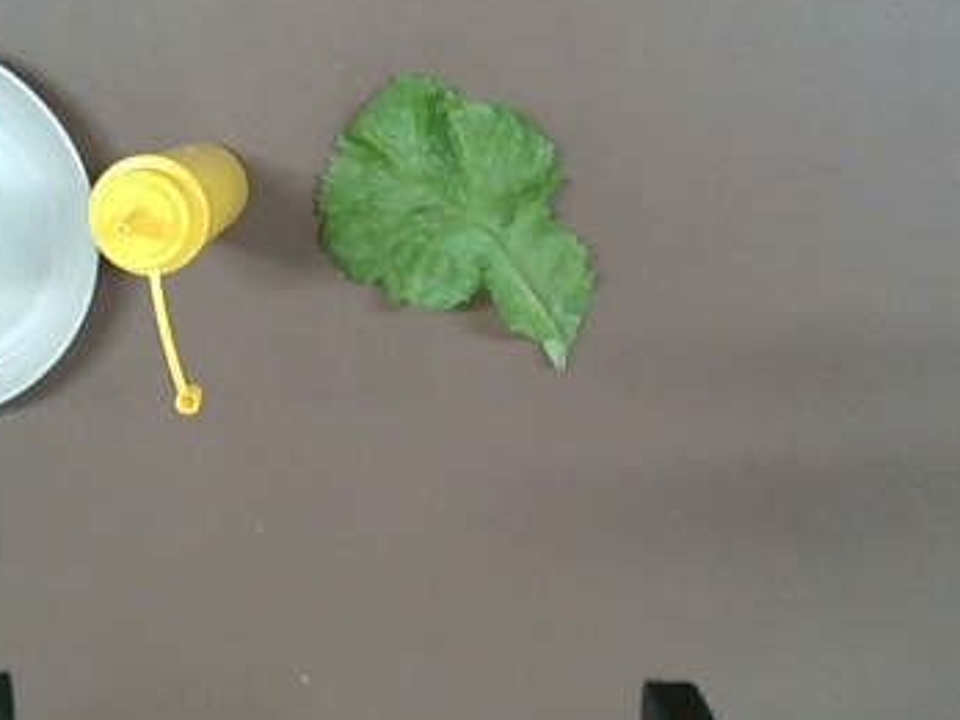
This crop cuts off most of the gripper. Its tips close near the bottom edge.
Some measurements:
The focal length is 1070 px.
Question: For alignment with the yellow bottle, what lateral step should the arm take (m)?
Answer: Around 0.081 m left.

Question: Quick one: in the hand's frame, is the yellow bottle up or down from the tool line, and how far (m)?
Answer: 0.074 m up.

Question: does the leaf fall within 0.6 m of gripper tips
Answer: Yes

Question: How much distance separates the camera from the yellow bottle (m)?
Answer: Roughly 0.406 m from the viewpoint.

